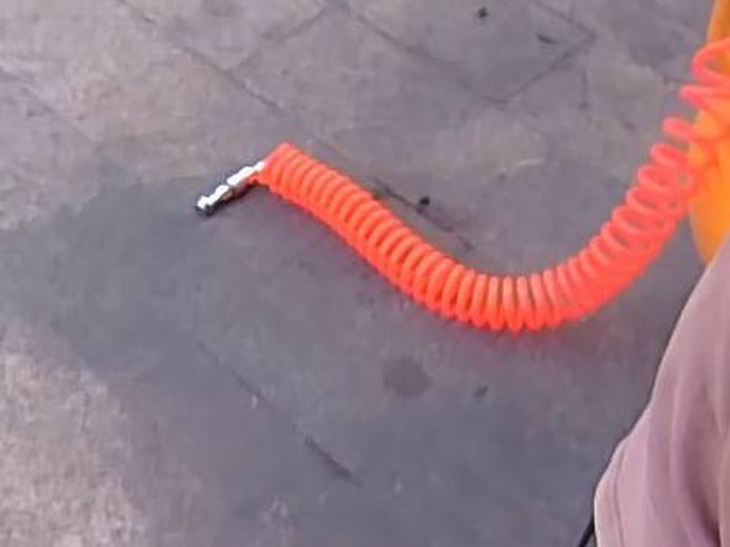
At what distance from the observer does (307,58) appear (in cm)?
143.6

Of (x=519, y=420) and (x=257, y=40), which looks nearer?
(x=519, y=420)

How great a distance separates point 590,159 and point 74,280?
1.940 feet

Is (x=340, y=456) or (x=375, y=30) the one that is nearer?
(x=340, y=456)

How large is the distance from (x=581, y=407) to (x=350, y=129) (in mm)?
475

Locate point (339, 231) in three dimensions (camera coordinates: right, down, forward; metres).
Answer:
(-0.029, -0.047, 1.236)

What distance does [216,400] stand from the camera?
109.7 centimetres

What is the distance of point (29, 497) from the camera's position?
1.043m

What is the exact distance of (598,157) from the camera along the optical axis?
4.118ft

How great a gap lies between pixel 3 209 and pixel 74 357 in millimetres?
234

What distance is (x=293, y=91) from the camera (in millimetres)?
1385

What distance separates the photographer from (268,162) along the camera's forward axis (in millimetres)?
1267

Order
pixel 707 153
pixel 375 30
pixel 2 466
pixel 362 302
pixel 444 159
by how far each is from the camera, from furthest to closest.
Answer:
pixel 375 30 > pixel 444 159 > pixel 362 302 > pixel 2 466 > pixel 707 153

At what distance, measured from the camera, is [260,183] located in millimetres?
1269

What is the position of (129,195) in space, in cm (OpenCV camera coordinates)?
(-26.5, -8.7, 125.6)

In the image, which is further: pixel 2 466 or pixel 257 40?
pixel 257 40

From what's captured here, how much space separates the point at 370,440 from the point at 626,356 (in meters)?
0.267

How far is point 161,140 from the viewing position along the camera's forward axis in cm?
134.3

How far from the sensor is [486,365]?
1104 mm

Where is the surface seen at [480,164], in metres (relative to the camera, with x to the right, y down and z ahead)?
(0.137, -0.129, 1.296)

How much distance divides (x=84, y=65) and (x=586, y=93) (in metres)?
0.635

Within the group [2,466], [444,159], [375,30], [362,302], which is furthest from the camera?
[375,30]

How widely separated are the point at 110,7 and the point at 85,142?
24.6 cm
